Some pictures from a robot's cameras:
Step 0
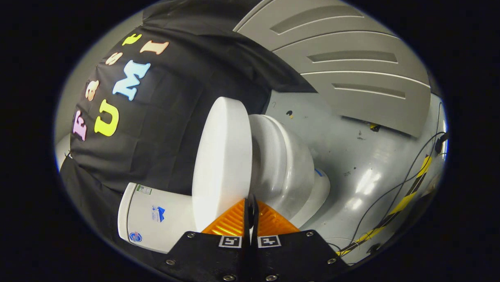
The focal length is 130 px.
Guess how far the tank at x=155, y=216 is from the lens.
~25.1 centimetres
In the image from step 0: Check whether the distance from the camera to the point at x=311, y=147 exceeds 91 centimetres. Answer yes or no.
no
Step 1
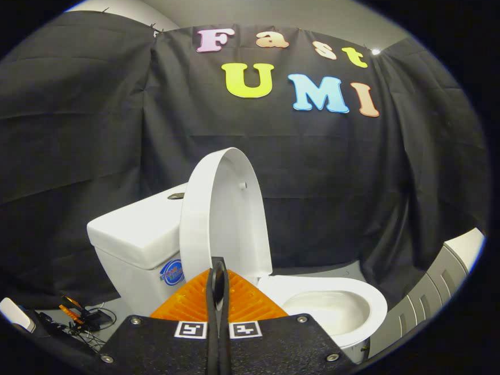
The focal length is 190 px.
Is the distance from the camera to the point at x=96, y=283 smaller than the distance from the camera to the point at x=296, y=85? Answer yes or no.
yes
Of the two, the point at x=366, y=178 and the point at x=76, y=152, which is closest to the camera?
the point at x=76, y=152
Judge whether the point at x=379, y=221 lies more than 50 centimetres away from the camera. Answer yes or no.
yes
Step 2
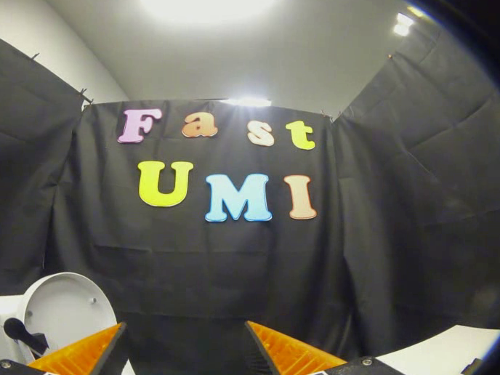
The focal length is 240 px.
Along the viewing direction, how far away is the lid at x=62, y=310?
~31.9 centimetres
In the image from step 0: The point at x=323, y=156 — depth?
~45.9 centimetres
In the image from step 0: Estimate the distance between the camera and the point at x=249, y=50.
~69.0 centimetres
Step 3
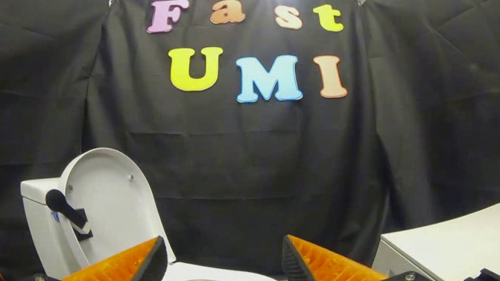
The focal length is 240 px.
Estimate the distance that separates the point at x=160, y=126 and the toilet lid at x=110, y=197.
~74.0 centimetres
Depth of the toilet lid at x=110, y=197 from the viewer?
~50.2 centimetres
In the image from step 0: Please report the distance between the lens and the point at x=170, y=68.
~69.6 centimetres
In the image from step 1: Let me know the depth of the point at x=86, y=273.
~50.8 centimetres
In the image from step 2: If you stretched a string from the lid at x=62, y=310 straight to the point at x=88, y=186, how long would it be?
~95.9 centimetres
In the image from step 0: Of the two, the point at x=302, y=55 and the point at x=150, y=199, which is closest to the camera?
the point at x=302, y=55
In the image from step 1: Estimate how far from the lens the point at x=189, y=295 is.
~9.6 centimetres
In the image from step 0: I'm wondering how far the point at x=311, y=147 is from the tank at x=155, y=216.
~63.6 centimetres
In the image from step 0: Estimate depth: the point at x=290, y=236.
~6.3 centimetres
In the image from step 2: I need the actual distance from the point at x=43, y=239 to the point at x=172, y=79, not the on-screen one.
~307.0 centimetres
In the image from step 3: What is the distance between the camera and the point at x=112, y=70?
~118.5 centimetres
